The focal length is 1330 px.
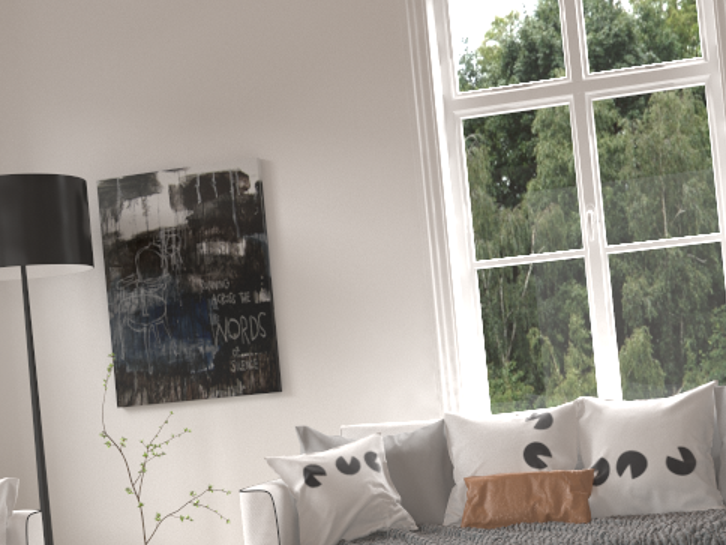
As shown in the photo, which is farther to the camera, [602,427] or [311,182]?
[311,182]

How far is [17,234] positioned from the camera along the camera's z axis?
15.4ft

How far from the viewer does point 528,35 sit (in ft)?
16.9

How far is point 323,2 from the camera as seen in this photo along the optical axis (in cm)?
518

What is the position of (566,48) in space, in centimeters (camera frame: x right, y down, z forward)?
(78, -85, 509)

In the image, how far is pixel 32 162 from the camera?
217 inches

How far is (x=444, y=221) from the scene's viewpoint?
503 centimetres

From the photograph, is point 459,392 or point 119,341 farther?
point 119,341

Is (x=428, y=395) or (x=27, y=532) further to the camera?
(x=428, y=395)

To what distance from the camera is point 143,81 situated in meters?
5.38

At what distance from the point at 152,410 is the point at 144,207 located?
800 millimetres

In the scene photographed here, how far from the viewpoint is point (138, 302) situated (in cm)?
530

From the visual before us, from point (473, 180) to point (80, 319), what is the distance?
1671mm

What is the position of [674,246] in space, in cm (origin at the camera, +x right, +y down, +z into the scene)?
(117, -10, 494)

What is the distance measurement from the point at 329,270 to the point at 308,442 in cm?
102

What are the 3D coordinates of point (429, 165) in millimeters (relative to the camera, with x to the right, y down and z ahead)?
(253, -400, 5037)

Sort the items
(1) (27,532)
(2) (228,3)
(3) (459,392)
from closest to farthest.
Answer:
(1) (27,532) < (3) (459,392) < (2) (228,3)

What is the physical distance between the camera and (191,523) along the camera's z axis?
5.23 m

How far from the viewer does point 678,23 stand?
16.4 feet

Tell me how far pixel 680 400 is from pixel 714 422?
16 centimetres

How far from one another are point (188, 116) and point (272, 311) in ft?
2.79

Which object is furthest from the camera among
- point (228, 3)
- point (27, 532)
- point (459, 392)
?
point (228, 3)

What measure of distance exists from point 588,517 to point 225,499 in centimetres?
177
